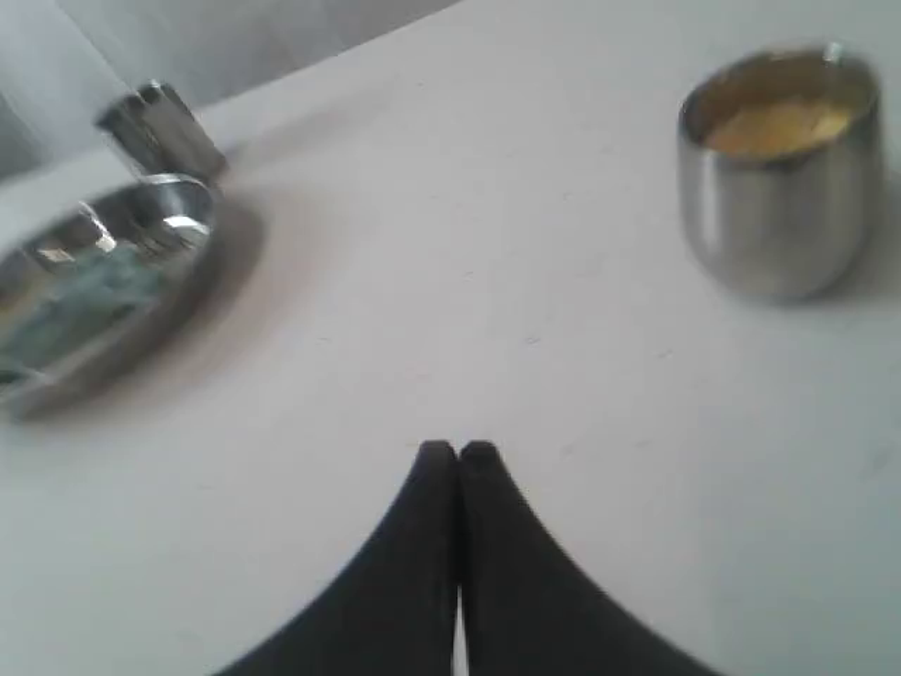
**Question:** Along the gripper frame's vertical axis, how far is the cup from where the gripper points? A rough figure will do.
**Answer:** A correction of 3 centimetres up.

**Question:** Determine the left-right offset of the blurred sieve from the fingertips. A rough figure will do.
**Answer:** About 24 centimetres left, I think.

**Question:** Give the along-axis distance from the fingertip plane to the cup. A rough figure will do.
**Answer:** Estimated 14 centimetres.

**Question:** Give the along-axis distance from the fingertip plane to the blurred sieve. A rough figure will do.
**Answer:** 36 centimetres forward.

